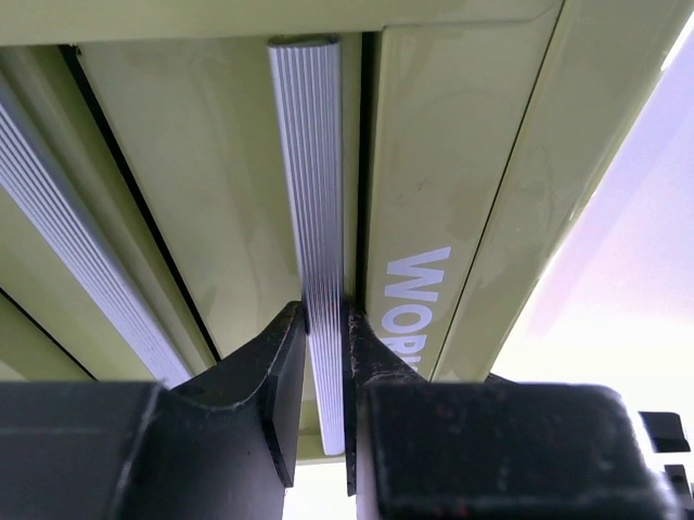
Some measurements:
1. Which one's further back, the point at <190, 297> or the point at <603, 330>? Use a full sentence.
Of the point at <190, 297> and the point at <603, 330>, the one farther from the camera is the point at <603, 330>.
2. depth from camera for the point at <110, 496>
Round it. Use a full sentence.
Relative to the camera, the point at <110, 496> sits at a depth of 3 centimetres.
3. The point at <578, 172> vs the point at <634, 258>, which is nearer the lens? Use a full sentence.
Measured from the camera, the closer of the point at <578, 172> and the point at <634, 258> is the point at <578, 172>.
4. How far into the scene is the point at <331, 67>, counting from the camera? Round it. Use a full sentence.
The distance between the camera and the point at <331, 67> comes out to 8 centimetres.
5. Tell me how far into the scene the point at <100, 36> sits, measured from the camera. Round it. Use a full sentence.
Along the camera's viewing axis, the point at <100, 36> is 7 centimetres out.
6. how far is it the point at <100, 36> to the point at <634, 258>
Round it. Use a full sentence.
Between the point at <100, 36> and the point at <634, 258>, the distance is 70 centimetres.
